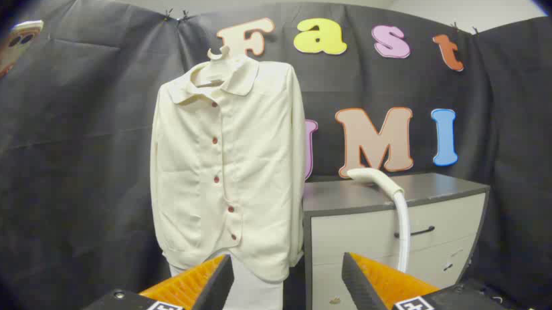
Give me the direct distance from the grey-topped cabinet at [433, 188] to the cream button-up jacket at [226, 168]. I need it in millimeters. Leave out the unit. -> 569
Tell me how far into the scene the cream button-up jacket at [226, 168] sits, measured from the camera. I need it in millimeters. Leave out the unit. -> 498
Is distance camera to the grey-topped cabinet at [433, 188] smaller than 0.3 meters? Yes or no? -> no
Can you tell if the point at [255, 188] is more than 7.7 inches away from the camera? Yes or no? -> yes
